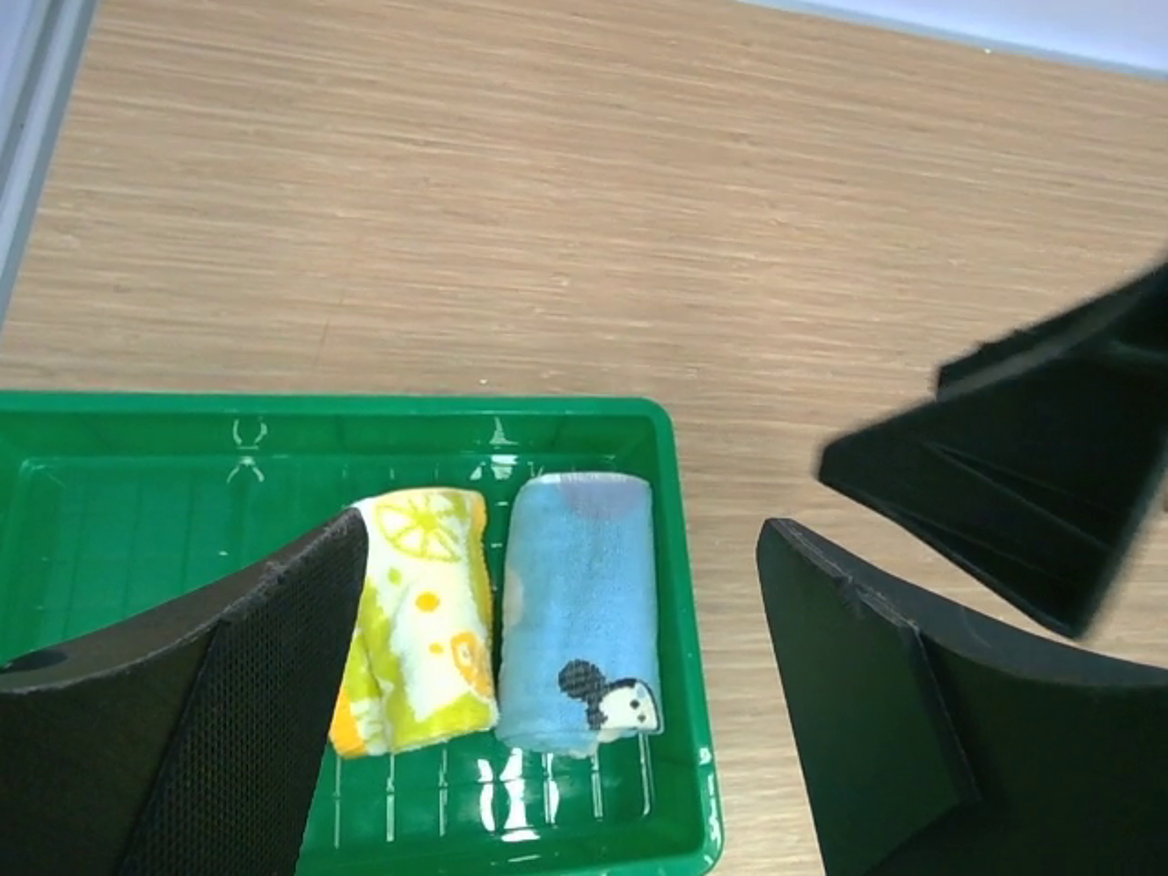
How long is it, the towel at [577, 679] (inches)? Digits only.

5.7

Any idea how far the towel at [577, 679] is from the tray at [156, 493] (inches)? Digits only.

10.1

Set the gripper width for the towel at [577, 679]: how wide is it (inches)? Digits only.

3.1

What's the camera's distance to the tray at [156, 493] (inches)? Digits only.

15.7

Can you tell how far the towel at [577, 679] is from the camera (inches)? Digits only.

13.8

